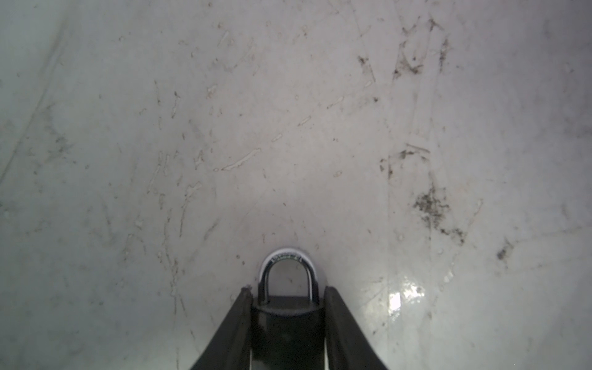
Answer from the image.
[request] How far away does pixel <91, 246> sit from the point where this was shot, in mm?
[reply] 105 millimetres
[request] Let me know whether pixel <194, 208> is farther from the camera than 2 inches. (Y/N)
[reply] Y
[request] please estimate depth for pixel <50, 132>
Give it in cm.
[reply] 10.6 centimetres
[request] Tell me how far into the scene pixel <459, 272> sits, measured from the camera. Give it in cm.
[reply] 9.4 centimetres
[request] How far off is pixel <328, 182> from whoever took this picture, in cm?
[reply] 9.7 centimetres
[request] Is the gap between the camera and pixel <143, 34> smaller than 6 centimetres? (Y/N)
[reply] N
